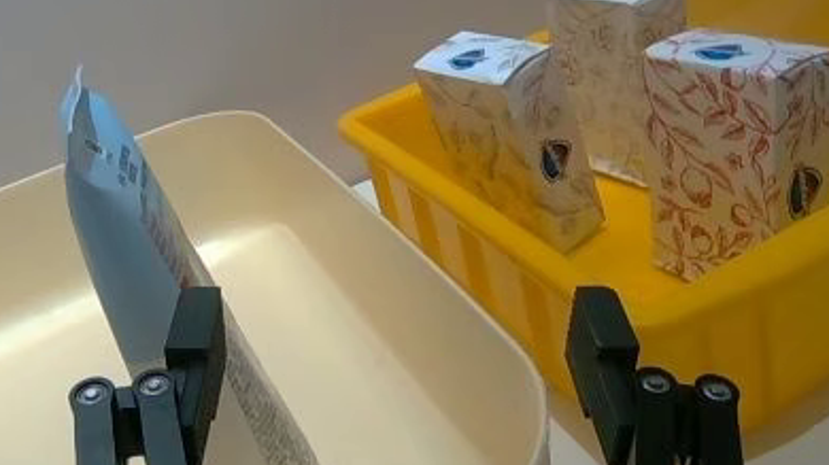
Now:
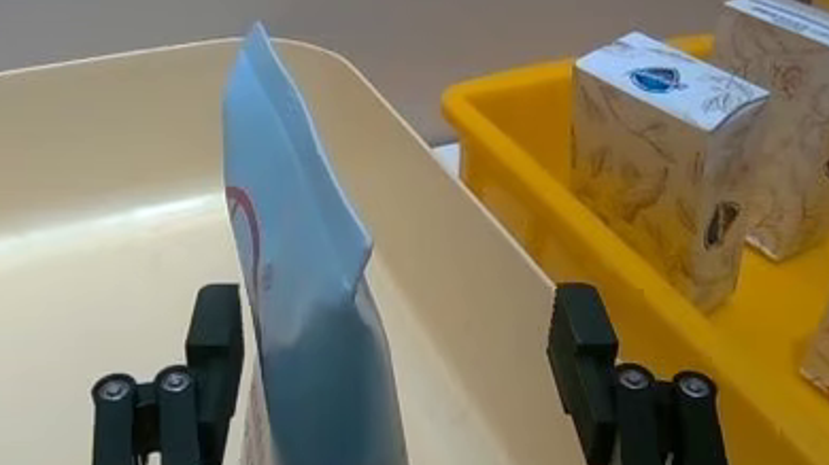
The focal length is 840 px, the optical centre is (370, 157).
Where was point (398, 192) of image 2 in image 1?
[313, 201]
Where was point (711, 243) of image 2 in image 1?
[553, 177]
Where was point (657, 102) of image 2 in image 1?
[467, 75]
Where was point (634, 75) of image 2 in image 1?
[452, 61]
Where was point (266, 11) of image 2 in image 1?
[200, 95]
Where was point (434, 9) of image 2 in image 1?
[340, 62]
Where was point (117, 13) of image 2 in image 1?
hidden
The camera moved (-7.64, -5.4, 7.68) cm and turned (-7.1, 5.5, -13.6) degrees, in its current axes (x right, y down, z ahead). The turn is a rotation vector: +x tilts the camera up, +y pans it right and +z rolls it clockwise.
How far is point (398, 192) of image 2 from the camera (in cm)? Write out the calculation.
In image 1: (313, 201)
Lens distortion: small
With the camera's turn undone = (313, 201) rotated by (7.1, -5.5, 13.6) degrees = (235, 73)
Disparity in x = 235 - 398 = -163 px
Pixels from centre = 235 - 370 = -135 px
Depth = (focal length * move right - pixels from centre * move ahead) / disparity = (840 * (-7.64) - (-135) * 7.68) / (-163) = (-6417.6 - (-1036.8)) / (-163) = -5380.8 / (-163) = 33.0 cm
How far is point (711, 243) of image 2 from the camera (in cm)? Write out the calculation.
In image 1: (553, 177)
Lens distortion: small
With the camera's turn undone = (553, 177) rotated by (7.1, -5.5, 13.6) degrees = (473, 107)
Disparity in x = 473 - 711 = -238 px
Pixels from centre = 473 - 370 = 103 px
Depth = (focal length * move right - pixels from centre * move ahead) / disparity = (840 * (-7.64) - 103 * 7.68) / (-238) = (-6417.6 - 791.04) / (-238) = -7208.64 / (-238) = 30.3 cm
